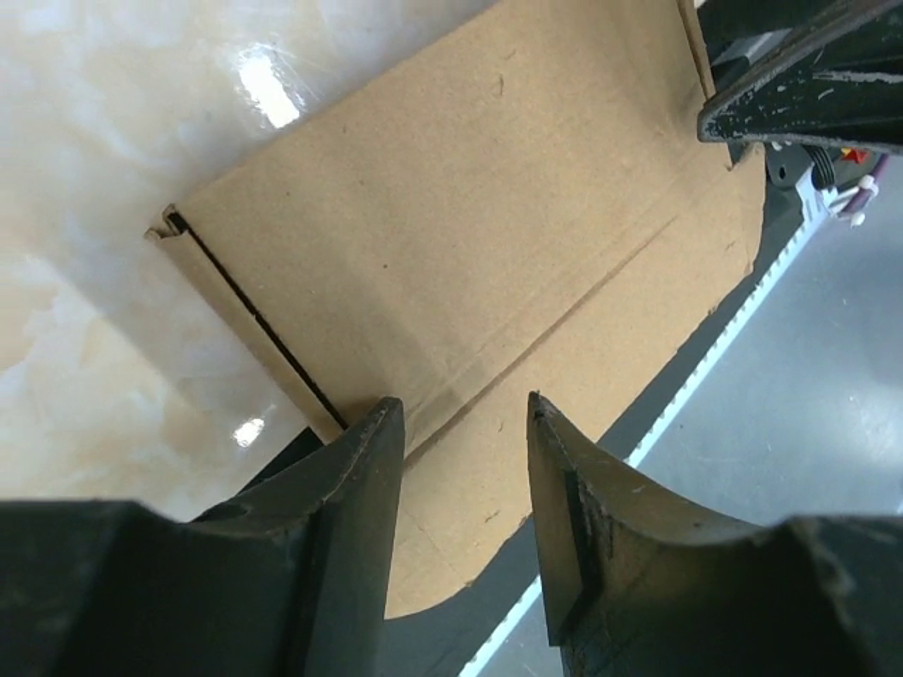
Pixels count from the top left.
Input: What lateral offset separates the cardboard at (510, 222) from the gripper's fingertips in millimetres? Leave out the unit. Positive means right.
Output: 13
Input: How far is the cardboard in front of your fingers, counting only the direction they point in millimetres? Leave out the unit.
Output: 47
